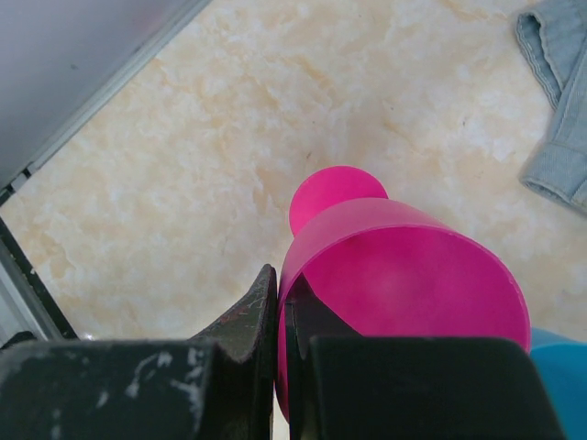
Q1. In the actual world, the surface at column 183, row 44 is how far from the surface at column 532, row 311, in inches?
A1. distance from the surface at column 183, row 44 to the surface at column 532, row 311 is roughly 17.3 inches

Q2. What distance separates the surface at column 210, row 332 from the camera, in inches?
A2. The estimated depth of the surface at column 210, row 332 from the camera is 3.2 inches.

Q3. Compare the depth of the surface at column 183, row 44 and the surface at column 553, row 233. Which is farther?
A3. For the surface at column 183, row 44 versus the surface at column 553, row 233, the deeper object is the surface at column 183, row 44.

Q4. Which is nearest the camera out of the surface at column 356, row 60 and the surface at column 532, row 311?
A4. Out of the surface at column 356, row 60 and the surface at column 532, row 311, closest to the camera is the surface at column 532, row 311.

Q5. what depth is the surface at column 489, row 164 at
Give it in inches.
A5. Relative to the camera, the surface at column 489, row 164 sits at a depth of 12.8 inches.

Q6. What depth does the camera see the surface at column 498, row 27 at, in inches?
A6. From the viewpoint of this photo, the surface at column 498, row 27 is 13.2 inches away.

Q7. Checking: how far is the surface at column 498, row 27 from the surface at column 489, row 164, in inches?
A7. Going straight from the surface at column 498, row 27 to the surface at column 489, row 164 covers 5.2 inches.

